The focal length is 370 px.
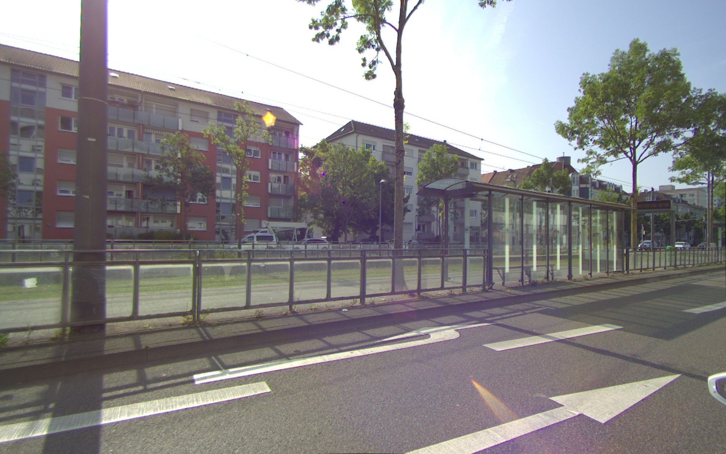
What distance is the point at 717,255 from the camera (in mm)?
22809

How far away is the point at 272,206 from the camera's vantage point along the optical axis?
1672 inches

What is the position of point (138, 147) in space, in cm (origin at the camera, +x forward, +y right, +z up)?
(3469, -2118, 733)

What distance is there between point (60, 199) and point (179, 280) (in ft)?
94.2

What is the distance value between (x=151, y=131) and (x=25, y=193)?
485 inches

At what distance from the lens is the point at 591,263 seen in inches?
581

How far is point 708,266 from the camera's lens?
18575 millimetres

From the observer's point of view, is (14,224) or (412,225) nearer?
(14,224)

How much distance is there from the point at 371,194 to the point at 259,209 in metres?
14.5

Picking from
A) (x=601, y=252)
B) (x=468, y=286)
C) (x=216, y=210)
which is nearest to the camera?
(x=468, y=286)

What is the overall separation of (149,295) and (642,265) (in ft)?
60.2

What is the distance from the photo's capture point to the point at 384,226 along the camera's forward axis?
52132mm

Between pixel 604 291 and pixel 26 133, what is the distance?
46.4 m

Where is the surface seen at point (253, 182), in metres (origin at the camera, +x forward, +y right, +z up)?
(41.36, -12.51, 5.09)

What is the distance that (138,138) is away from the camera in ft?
114

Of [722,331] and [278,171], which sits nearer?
[722,331]

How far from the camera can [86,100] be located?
4469mm

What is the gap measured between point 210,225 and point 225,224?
5.46 ft

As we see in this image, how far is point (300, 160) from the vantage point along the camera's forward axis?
45305 mm

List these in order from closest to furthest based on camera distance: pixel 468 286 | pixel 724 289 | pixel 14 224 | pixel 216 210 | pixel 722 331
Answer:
pixel 722 331
pixel 468 286
pixel 724 289
pixel 14 224
pixel 216 210

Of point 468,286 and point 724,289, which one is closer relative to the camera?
point 468,286

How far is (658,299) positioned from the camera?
889 cm

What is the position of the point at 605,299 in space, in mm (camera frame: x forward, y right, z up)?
(8397, 5401, -1510)
